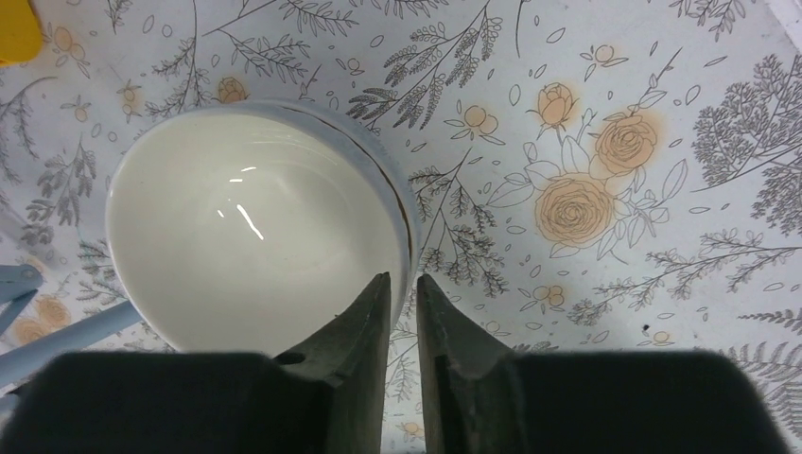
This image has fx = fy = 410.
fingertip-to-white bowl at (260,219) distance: 0.08 m
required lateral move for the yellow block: Left
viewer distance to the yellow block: 0.22 m
